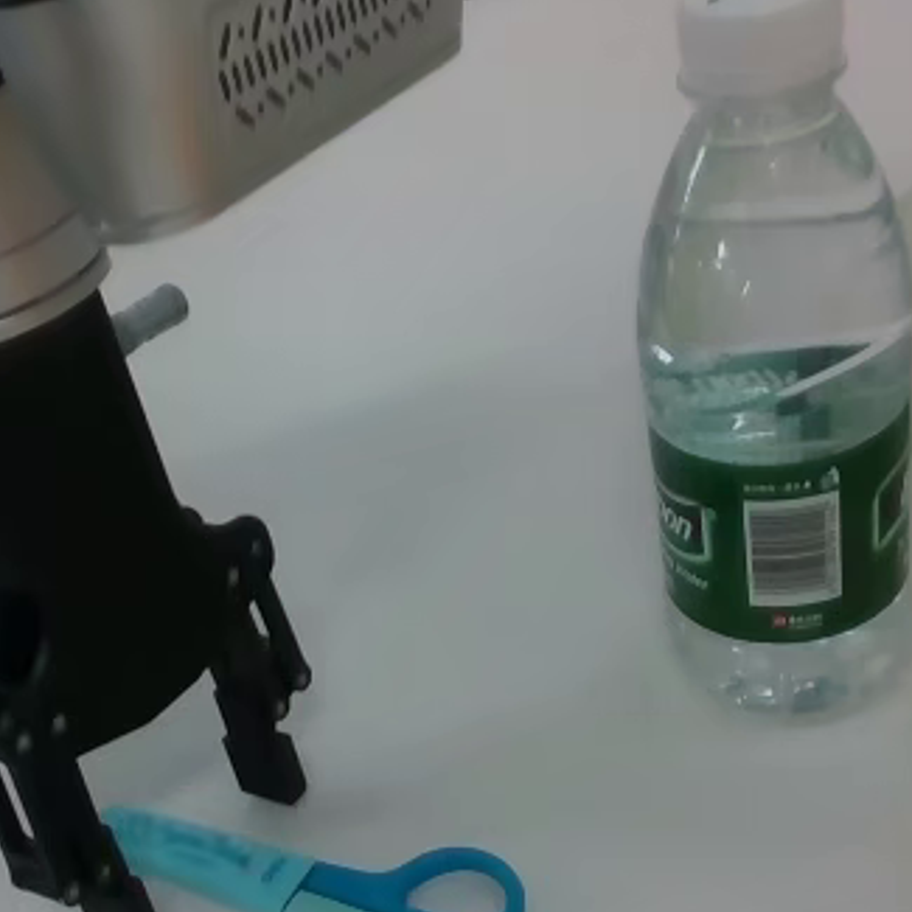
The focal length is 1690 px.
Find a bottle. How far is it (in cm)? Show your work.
Location: (778, 273)
Edges: (641, 346), (910, 346)
Span in pixels = 910 − 641 = 269 px
True span ≈ 5.7 cm
Depth = focal length × true span ÷ span in pixels = 1690 × 5.7 ÷ 269 = 35.8 cm
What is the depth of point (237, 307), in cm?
66.6
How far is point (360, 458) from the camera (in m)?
0.57
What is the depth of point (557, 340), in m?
0.60
